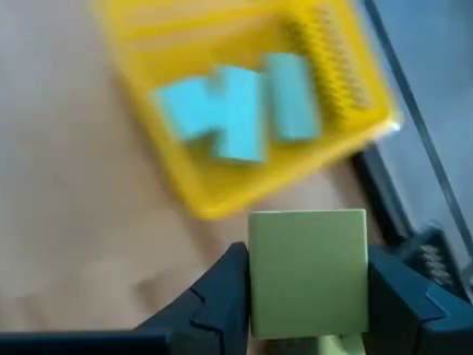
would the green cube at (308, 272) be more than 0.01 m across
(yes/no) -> Yes.
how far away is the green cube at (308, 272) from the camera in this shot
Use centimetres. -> 8.5 cm.
